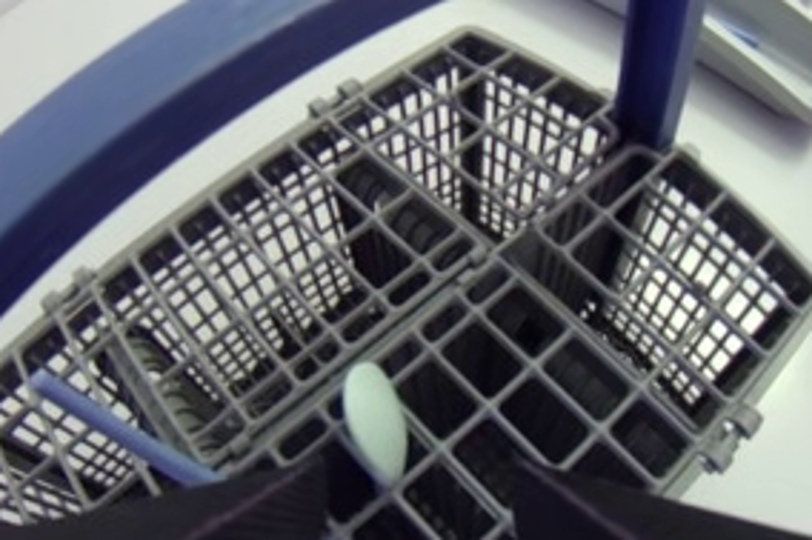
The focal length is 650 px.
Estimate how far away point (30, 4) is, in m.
0.462
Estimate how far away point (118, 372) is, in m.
0.161
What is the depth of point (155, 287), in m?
0.164
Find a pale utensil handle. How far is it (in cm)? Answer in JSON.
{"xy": [370, 427], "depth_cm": 13.1}
